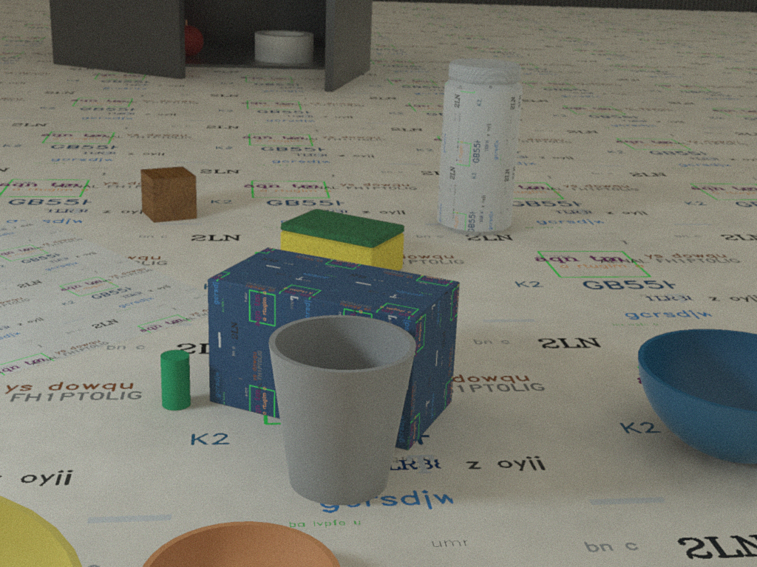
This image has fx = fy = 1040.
Distance of the jar at (479, 146) from the lens? No need to be exact.
=> 36 inches, roughly.
Compared with the cup at (340, 404), is point (134, 172) farther from the camera? Write 1 for yes and 0 for no.
=> 1
Work out which of the sponge at (345, 238) and the cap at (175, 379) is closer to the camera.
=> The closer one is the cap.
camera to point (89, 260) distance pls
No need to be exact.
=> Looks like 34 inches.
Which one is farther, camera-wise: point (707, 415) or point (397, 194)?
=> I'd go with point (397, 194).
